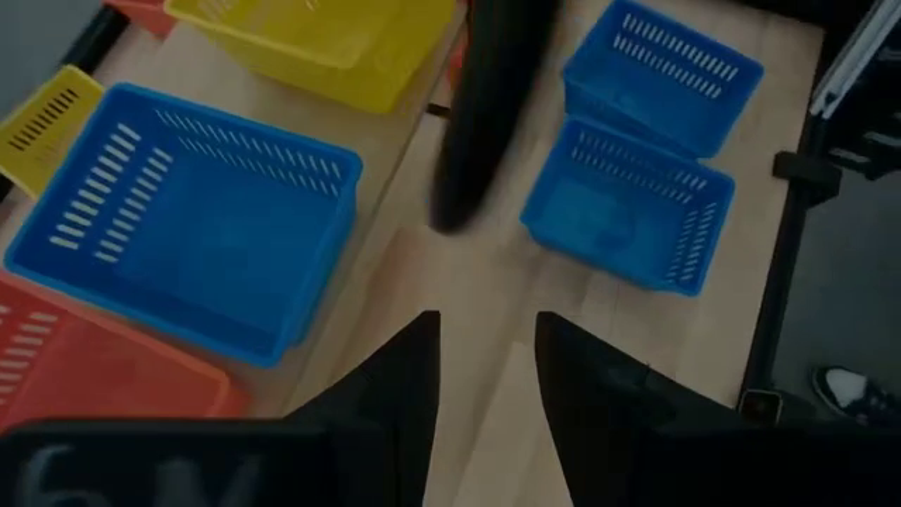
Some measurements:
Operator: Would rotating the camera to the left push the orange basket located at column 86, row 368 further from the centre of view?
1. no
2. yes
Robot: 1. no
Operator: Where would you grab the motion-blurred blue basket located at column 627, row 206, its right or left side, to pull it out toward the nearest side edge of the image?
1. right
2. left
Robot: 1. right
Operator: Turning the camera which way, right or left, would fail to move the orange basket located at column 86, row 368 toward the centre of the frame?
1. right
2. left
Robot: 1. right
